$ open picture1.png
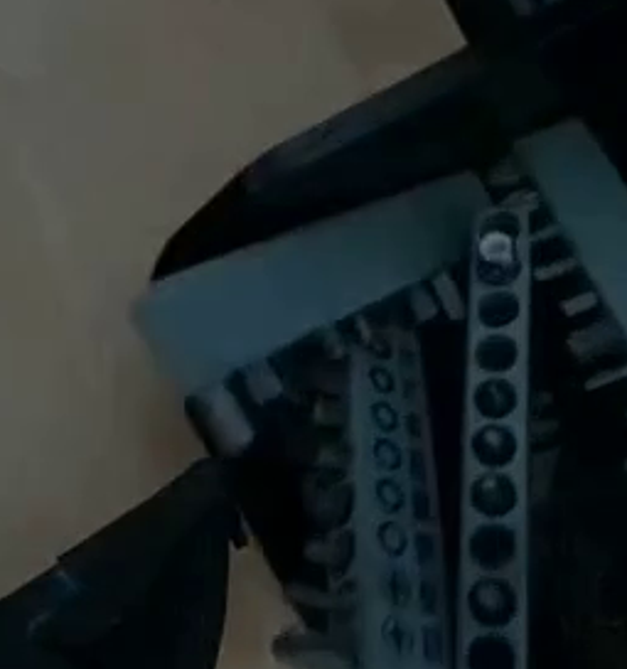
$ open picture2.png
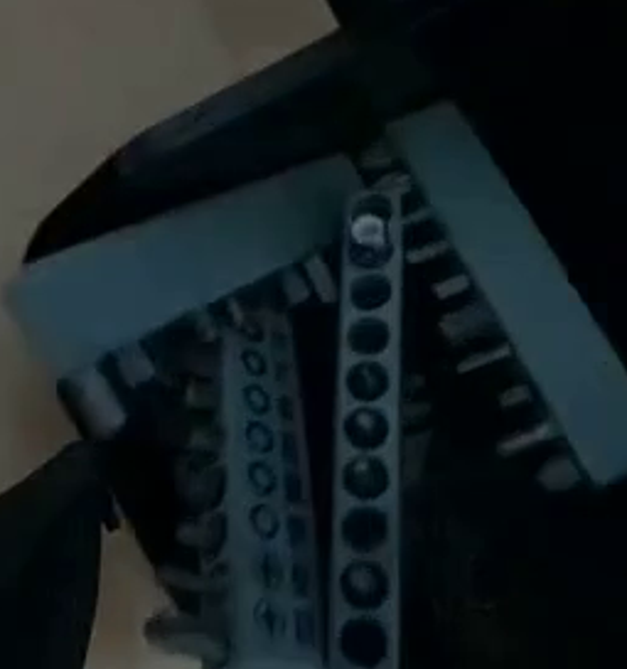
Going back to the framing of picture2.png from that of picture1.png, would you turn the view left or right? right
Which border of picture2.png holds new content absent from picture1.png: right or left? right
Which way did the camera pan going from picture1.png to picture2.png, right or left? right
